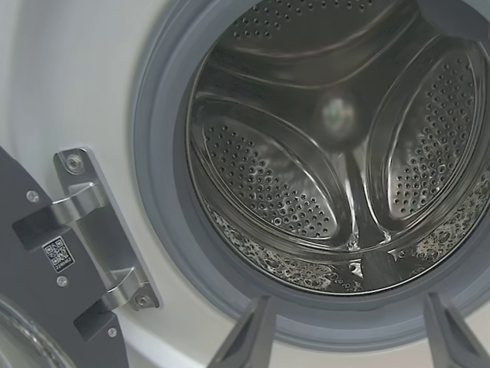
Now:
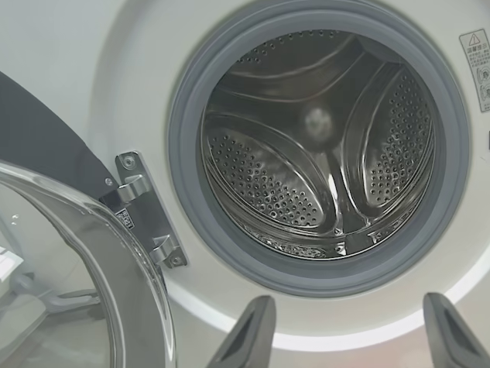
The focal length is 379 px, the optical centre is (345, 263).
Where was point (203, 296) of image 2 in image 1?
[178, 342]
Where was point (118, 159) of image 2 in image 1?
[58, 158]
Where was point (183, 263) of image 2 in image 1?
[154, 303]
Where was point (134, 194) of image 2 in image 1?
[78, 212]
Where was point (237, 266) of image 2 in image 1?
[227, 307]
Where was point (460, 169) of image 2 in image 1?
out of view
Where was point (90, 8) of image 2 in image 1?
out of view
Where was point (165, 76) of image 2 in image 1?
[128, 37]
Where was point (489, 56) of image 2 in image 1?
out of view
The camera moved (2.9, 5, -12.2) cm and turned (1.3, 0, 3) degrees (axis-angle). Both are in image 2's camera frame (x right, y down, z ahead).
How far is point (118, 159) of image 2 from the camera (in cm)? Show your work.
In image 1: (58, 158)
Lens distortion: too large to triangulate
Depth: about 37.4 cm
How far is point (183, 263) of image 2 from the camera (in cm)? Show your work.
In image 1: (154, 303)
Lens distortion: small
Without the rotation = (154, 303) rotated by (-1.3, 0, -3) degrees = (156, 322)
Parallax in y = 322 - 263 = 59 px
Pixels from centre = 322 - 263 = 59 px
Depth = (focal length * move down - pixels from centre * move ahead) / parallax = (379 * 5 - 59 * (-12.2)) / 59 = (1895 - (-719.8)) / 59 = 2614.8 / 59 = 44.3 cm
